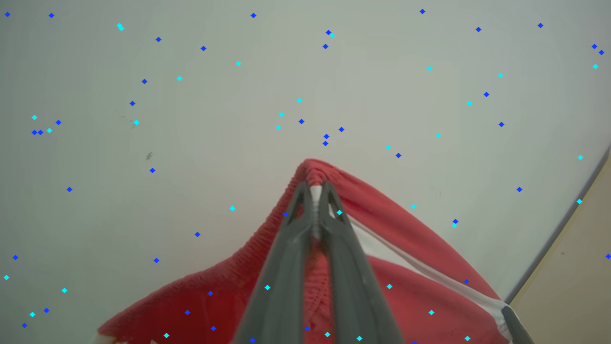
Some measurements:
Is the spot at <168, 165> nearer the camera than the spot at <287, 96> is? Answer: Yes
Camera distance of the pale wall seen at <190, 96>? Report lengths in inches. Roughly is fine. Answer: 10 in
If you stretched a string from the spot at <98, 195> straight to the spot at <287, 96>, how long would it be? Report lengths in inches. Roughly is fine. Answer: 10 in
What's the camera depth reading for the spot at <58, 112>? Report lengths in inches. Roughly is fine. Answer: 8 in
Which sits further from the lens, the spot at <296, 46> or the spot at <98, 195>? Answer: The spot at <296, 46>
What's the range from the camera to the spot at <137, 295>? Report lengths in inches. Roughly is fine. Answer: 11 in
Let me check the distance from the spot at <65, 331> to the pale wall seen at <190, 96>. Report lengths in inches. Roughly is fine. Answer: 13 in
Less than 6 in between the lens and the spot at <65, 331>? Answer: No
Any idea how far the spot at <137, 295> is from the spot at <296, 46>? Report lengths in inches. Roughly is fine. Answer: 15 in
